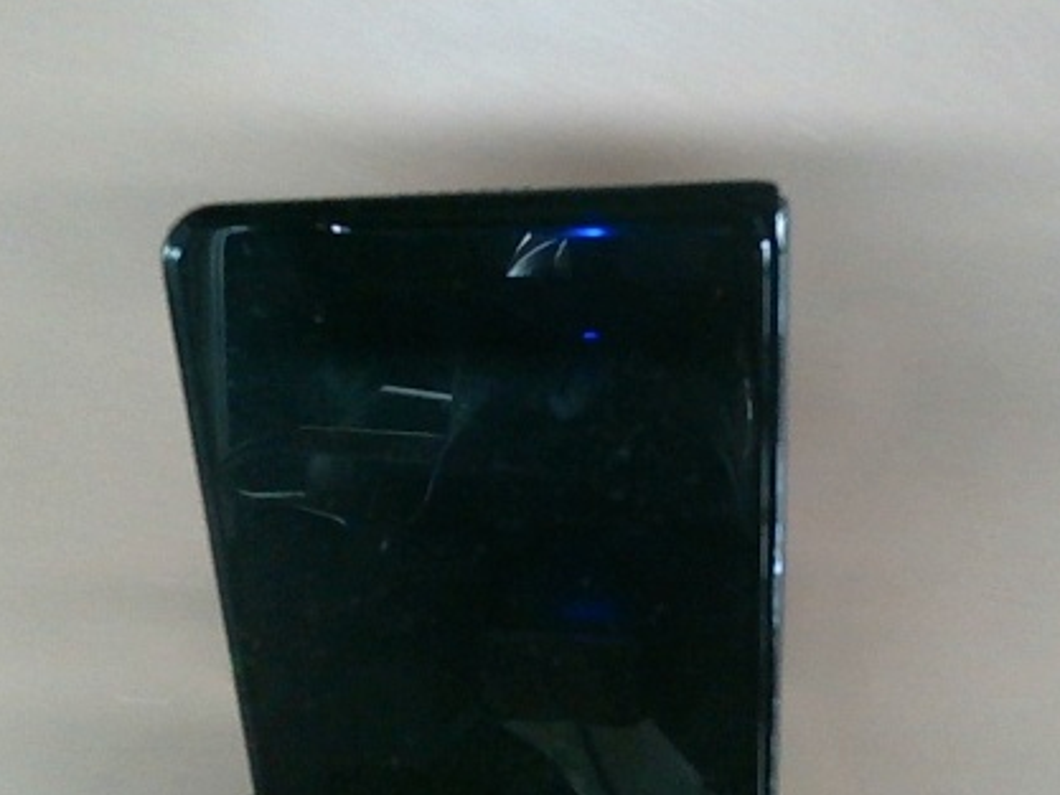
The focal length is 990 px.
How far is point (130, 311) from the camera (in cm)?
20.4
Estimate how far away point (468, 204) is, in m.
0.105
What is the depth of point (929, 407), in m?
0.208
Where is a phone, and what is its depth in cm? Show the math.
Position in the image: (484, 417)
Endpoints: (230, 636), (776, 636)
Apparent span = 776 - 230 = 546 px
Physical span: about 6.7 cm
Depth = focal length * physical span / apparent span = 990 * 6.7 / 546 = 12.1 cm
